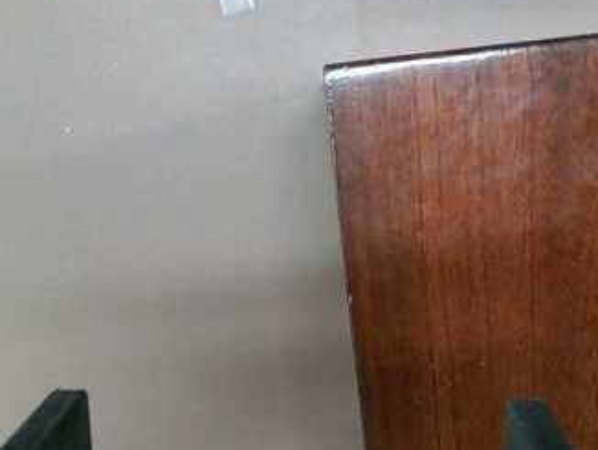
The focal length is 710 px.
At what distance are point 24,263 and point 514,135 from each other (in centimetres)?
40.4

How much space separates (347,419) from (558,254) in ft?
0.94

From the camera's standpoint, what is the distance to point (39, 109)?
1.803ft

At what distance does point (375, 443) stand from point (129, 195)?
11.55 inches

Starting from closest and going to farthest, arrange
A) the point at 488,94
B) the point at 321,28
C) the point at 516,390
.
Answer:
the point at 488,94, the point at 516,390, the point at 321,28

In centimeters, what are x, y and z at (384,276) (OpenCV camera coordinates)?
(4.1, 2.5, 34.6)

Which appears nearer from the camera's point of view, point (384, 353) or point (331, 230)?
point (384, 353)

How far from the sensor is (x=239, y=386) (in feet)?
1.90

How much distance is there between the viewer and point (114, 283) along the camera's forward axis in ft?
1.86

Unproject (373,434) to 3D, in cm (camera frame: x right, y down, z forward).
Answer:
(3.7, 10.4, 35.9)

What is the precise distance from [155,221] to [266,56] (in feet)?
0.51

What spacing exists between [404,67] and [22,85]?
1.125 feet

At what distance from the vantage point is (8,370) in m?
0.58

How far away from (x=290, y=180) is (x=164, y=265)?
12.1 cm

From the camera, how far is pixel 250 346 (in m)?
0.57

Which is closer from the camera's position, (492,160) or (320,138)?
(492,160)

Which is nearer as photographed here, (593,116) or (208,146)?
(593,116)

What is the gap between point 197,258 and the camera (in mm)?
564

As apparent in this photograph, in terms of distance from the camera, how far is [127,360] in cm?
57.8

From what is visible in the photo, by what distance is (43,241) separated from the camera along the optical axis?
56.5 centimetres

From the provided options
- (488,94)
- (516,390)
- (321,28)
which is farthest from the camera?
(321,28)

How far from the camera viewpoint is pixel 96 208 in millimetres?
560

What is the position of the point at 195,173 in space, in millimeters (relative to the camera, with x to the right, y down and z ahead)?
(-81, -40, 554)
